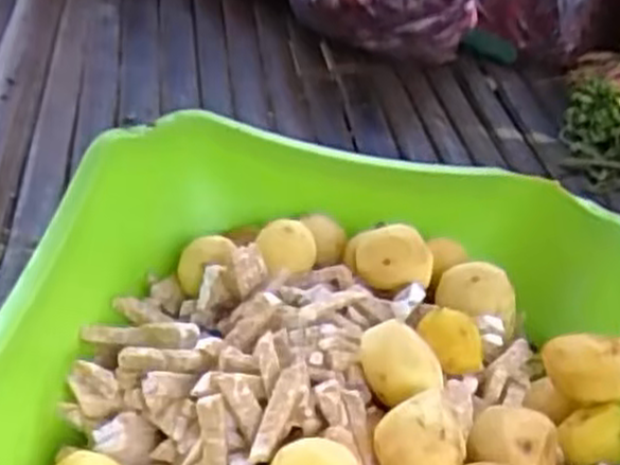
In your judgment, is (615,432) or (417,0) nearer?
(615,432)

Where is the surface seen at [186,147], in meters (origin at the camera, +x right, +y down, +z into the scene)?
(-0.066, -0.045, 0.446)

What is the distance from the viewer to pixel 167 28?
799mm

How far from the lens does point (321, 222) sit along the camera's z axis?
457mm

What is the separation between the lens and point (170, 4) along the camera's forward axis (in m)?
0.827

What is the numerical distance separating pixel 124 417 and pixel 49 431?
3.7 centimetres

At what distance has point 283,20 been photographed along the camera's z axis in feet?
2.616

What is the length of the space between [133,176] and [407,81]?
37.1 centimetres

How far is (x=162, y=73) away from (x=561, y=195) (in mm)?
396

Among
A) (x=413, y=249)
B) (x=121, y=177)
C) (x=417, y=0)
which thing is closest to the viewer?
(x=413, y=249)

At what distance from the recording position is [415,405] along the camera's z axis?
0.305 m

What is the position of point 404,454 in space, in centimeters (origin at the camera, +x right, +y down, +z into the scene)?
(3.2, 7.5, 30.0)

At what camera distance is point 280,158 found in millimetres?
464

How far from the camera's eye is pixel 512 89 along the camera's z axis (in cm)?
76.9

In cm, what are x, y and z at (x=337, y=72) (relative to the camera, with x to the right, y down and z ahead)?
(2.3, -13.4, 71.0)

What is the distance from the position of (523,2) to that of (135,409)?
592 mm

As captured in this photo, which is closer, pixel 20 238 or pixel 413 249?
pixel 413 249

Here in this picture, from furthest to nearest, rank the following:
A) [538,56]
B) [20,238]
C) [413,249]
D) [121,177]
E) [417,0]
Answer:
[538,56] → [417,0] → [20,238] → [121,177] → [413,249]

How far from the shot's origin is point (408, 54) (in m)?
0.753

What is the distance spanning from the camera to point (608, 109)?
2.174 feet

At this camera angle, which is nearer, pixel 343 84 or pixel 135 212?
pixel 135 212

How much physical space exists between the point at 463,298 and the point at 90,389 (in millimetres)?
176

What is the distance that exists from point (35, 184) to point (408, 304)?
0.942 feet
